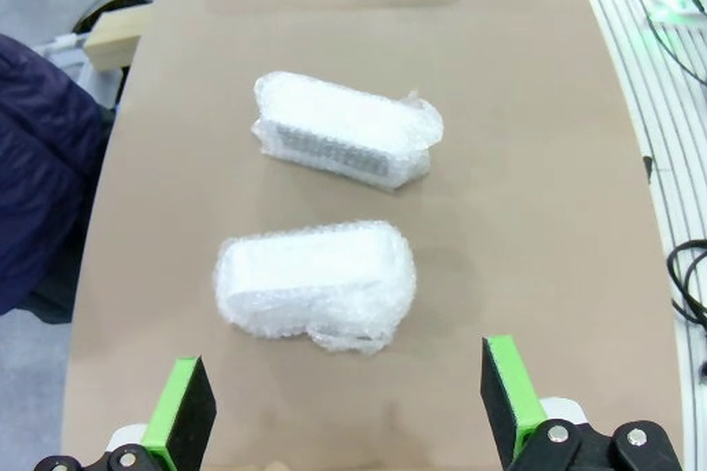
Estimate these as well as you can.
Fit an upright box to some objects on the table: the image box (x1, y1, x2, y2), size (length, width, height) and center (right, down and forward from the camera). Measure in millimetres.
bubble wrapped package: [214, 221, 416, 354], [150, 91, 85], [-29, 49, 405] mm
bubble wrapped package: [253, 71, 443, 189], [169, 64, 80], [-6, -91, 459] mm

